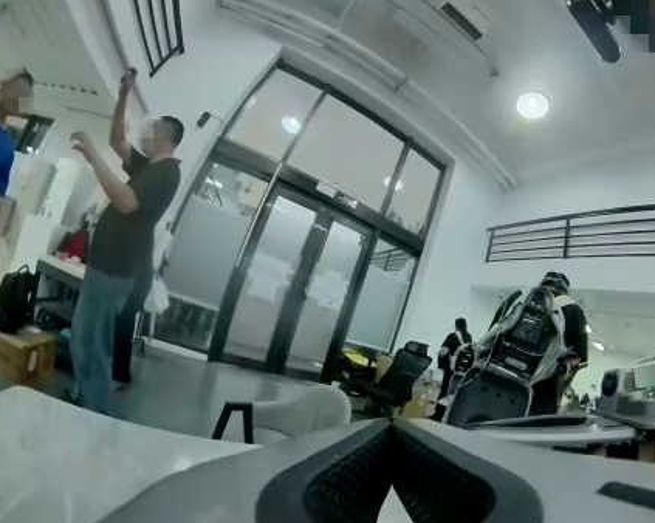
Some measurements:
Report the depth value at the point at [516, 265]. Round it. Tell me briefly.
Maybe 10 ft.
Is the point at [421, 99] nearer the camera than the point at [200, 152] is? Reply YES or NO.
NO
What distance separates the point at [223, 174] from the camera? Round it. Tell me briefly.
Depth: 10 ft.
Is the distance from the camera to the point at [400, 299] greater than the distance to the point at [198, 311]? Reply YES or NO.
YES
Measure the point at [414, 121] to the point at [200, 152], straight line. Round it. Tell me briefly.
Straight line: 10 ft.
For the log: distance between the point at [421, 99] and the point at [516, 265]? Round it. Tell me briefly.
Roughly 10 ft.
